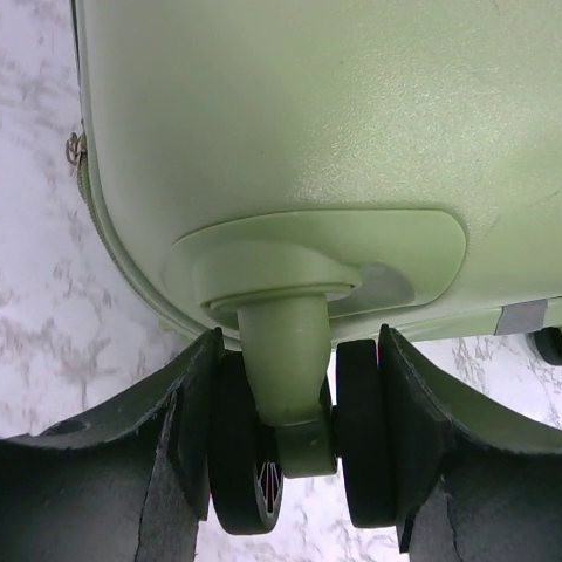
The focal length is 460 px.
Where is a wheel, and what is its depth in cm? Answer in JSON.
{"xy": [246, 479], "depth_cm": 11.2}
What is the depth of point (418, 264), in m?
0.119
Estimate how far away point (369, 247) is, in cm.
11.2
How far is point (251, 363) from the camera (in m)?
0.115
